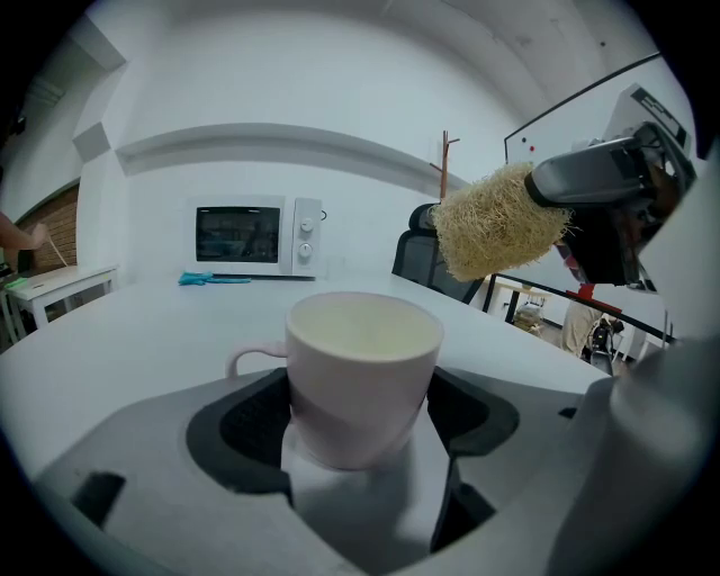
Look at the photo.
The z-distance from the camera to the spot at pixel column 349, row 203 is 0.94 m.
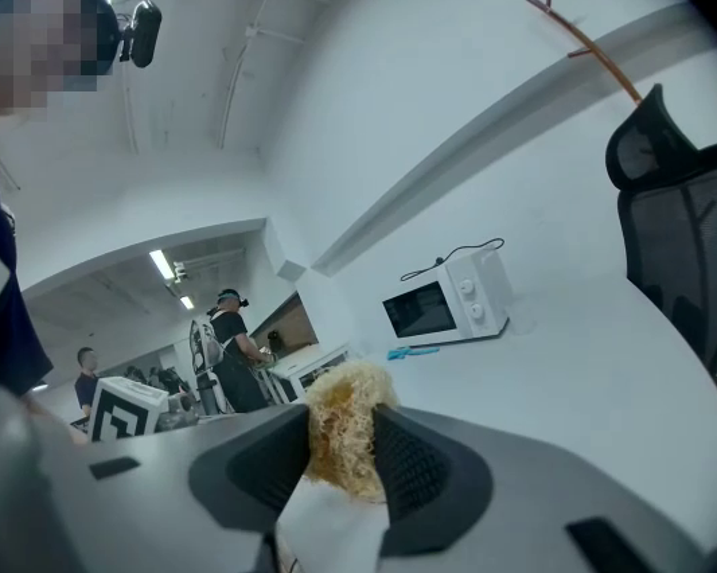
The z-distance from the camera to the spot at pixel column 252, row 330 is 4.77 m.
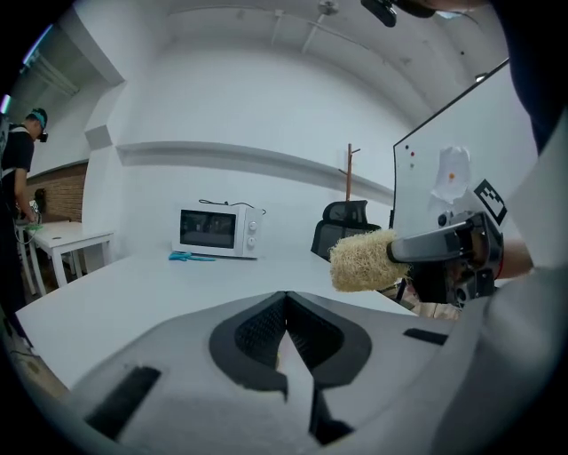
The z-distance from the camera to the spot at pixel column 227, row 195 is 1.01 m.
